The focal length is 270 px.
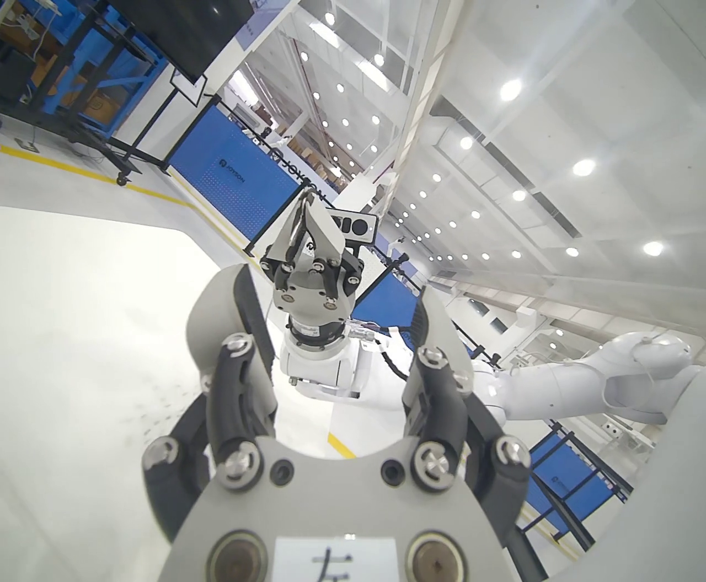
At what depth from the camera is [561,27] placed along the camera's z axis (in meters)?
2.129

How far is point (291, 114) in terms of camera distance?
627.9 cm

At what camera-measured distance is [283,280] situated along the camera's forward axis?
0.209 m

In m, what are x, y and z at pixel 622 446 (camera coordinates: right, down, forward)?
(4.190, 2.321, 3.533)

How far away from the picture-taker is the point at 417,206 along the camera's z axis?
6.706m

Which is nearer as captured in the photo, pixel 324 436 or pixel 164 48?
pixel 324 436

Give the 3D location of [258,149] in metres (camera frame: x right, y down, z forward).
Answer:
(-1.024, -1.719, 3.135)

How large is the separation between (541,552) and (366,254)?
4604mm

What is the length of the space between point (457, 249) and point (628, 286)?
350.8 cm

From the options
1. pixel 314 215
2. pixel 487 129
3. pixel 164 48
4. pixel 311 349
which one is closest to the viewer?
pixel 314 215

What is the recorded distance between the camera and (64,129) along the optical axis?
5.685 ft

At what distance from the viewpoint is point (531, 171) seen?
371.5cm

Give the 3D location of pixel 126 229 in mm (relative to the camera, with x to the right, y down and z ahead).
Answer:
(-425, -122, 496)

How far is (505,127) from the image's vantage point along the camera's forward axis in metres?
3.483

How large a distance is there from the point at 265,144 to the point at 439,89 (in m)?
2.737

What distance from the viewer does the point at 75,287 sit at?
319 millimetres

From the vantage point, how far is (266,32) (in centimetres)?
295.1

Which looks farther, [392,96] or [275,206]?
[392,96]

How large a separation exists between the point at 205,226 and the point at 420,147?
4414 mm

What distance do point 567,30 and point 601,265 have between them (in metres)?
3.480

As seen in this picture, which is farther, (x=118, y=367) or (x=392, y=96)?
(x=392, y=96)

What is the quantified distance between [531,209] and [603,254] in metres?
1.269

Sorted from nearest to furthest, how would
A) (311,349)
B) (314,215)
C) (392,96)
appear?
(314,215) < (311,349) < (392,96)
